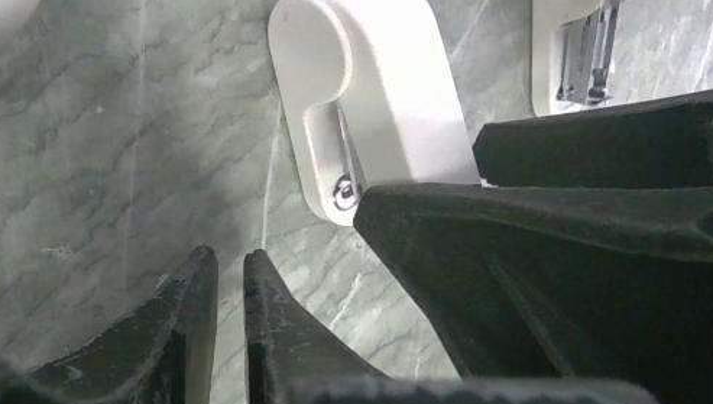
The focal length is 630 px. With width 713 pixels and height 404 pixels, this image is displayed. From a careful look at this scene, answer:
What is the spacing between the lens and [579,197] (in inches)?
4.15

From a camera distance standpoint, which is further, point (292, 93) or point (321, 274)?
point (321, 274)

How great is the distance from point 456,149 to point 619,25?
174 millimetres

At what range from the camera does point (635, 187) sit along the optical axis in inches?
5.78

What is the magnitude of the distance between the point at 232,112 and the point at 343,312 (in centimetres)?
7.6

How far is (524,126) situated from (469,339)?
0.193 ft

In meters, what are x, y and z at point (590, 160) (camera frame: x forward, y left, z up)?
(0.152, -0.052, 0.010)

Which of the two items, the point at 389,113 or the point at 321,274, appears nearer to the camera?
the point at 389,113

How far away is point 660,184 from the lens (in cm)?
14.3

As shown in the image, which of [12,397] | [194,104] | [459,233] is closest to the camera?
[12,397]

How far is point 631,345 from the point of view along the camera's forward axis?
102mm

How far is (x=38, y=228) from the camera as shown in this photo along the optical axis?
11.8 centimetres

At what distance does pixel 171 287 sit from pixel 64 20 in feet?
0.18

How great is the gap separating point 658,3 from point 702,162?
20.3 centimetres

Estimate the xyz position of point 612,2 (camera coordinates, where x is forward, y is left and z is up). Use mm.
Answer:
(228, -86, 69)

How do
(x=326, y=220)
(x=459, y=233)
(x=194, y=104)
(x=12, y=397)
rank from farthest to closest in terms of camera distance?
1. (x=326, y=220)
2. (x=194, y=104)
3. (x=459, y=233)
4. (x=12, y=397)

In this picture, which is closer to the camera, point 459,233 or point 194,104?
point 459,233

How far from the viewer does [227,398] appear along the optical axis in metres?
0.17

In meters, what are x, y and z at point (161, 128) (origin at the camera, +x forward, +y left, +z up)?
(0.134, 0.043, 0.016)

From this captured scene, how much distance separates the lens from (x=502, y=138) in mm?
165

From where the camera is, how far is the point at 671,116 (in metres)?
0.14

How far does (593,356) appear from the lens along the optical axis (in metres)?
0.11
